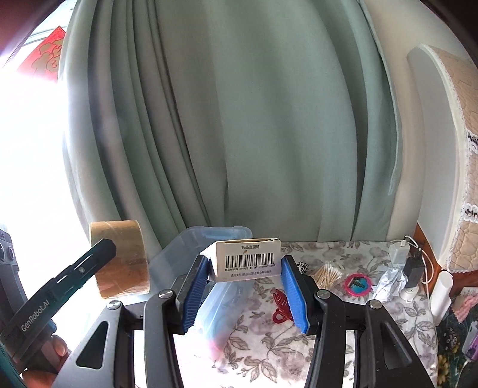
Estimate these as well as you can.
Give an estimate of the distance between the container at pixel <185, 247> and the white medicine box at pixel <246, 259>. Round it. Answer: 41 cm
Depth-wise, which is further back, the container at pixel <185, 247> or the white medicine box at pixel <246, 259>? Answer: The container
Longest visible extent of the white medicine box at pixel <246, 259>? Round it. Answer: 4 cm
